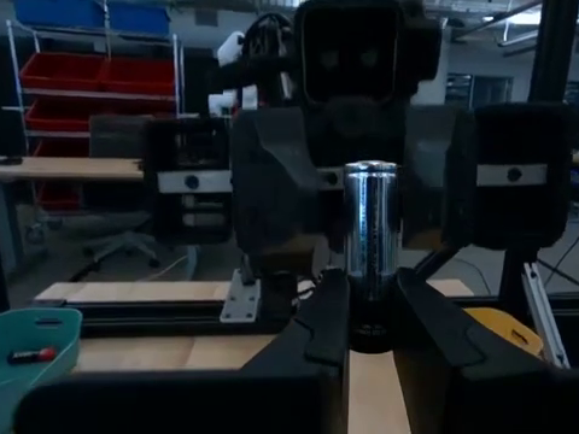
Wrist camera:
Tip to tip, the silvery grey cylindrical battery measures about 0.047 metres.
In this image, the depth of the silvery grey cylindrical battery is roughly 0.094 metres.
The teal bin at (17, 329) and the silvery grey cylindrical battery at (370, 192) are 0.572 metres apart.
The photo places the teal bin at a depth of 0.479 metres.
